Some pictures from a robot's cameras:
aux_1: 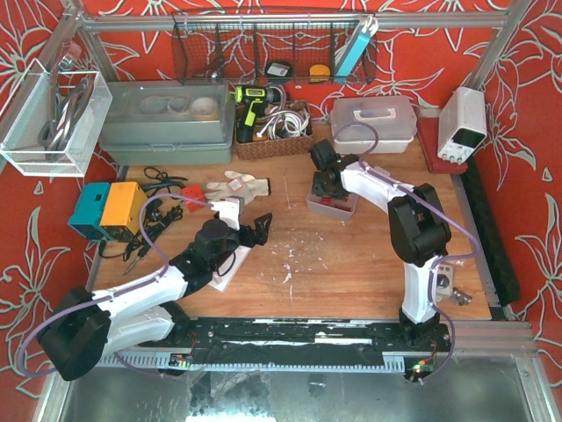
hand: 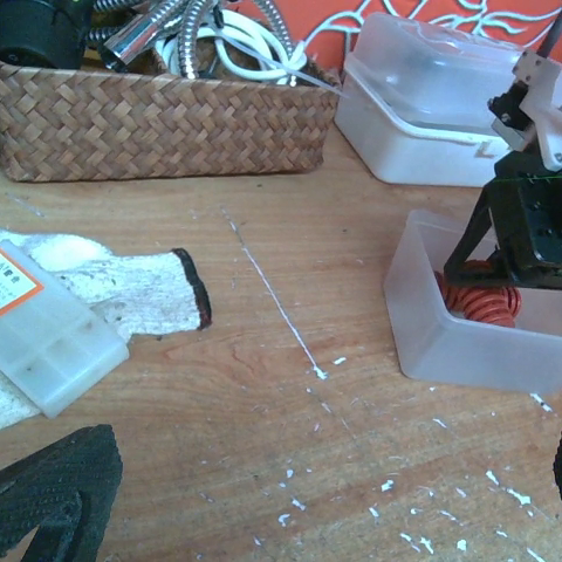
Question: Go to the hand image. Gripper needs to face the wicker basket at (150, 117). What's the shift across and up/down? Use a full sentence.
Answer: The alignment correction needed for the wicker basket at (150, 117) in the gripper frame is 136 millimetres left and 40 millimetres up.

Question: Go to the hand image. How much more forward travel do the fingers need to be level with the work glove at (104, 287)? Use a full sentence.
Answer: Measured along the approach axis, the fingertips are short of the work glove at (104, 287) by 171 millimetres.

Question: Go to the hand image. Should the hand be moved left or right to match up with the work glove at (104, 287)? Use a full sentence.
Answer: To grasp the work glove at (104, 287), the jaws have to slide left.

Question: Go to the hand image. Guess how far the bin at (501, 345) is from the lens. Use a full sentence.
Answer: From the lens, the bin at (501, 345) is about 285 millimetres away.

